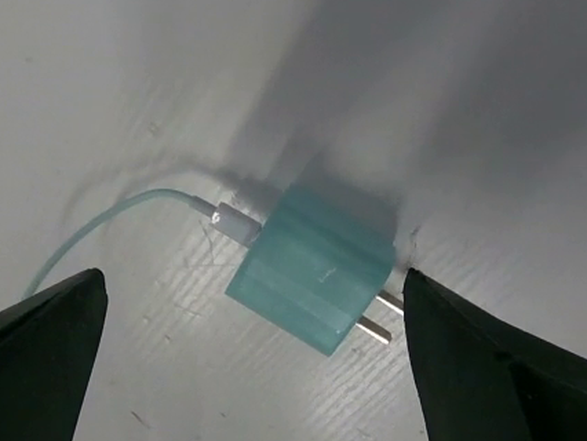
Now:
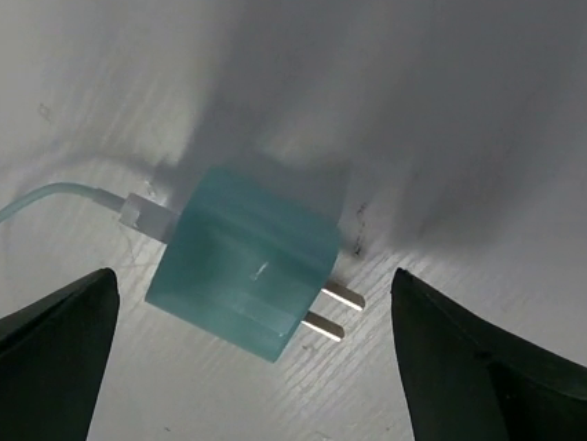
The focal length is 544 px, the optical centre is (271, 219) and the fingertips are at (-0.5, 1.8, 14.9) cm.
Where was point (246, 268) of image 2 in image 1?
[314, 273]
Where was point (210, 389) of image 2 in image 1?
[266, 380]
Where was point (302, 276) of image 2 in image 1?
[360, 283]
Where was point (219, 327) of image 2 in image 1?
[286, 321]
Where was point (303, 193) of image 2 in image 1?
[365, 214]
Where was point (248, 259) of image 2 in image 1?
[316, 265]
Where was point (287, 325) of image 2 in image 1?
[344, 324]
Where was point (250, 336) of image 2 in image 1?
[310, 331]
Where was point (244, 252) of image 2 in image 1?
[313, 259]
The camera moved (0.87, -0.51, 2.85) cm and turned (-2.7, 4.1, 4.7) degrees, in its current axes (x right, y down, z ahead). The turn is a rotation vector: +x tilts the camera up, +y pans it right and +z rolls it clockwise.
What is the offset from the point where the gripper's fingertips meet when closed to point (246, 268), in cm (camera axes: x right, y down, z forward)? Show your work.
Match in image 1: (314, 273)
Lens distortion: small
Corrected for the turn = (314, 273) rotated by (2.7, -4.1, -4.7) degrees = (278, 245)
Shift in x = 278 - 246 = 32 px
Pixels from centre = 278 - 271 = 7 px
Depth = (focal length × move right - pixels from centre × move ahead) / shift = (544 × 0.87 - 7 × 2.85) / 32 = (473.28 - 19.95) / 32 = 453.33 / 32 = 14.2 cm
Right of the camera = (x - centre x) × depth / focal length = (246 - 271) × 14.2 / 544 = -0.7 cm
Down from the camera = (y - centre y) × depth / focal length = (268 - 219) × 14.2 / 544 = 1.3 cm
From the fingertips = (right, down, depth) - fingertips = (-0.7, 1.3, 14.2) - (-0.5, 1.8, 14.9) = (-0.2, -0.5, -0.7) cm
Between the fingers? yes
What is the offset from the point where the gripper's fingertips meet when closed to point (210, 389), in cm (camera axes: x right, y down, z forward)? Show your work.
Match in image 1: (266, 380)
Lens distortion: small
Corrected for the turn = (266, 380) rotated by (2.7, -4.1, -4.7) degrees = (239, 354)
Shift in y = 354 - 389 = -35 px
Pixels from centre = 354 - 219 = 135 px
Depth = (focal length × move down - pixels from centre × move ahead) / shift = (544 × (-0.51) - 135 × 2.85) / (-35) = (-277.44 - 384.75) / (-35) = -662.19 / (-35) = 18.9 cm
Right of the camera = (x - centre x) × depth / focal length = (210 - 271) × 18.9 / 544 = -2.1 cm
Down from the camera = (y - centre y) × depth / focal length = (389 - 219) × 18.9 / 544 = 5.9 cm
From the fingertips = (right, down, depth) - fingertips = (-2.1, 5.9, 18.9) - (-0.5, 1.8, 14.9) = (-1.6, 4.1, 4.0) cm
Between the fingers? no
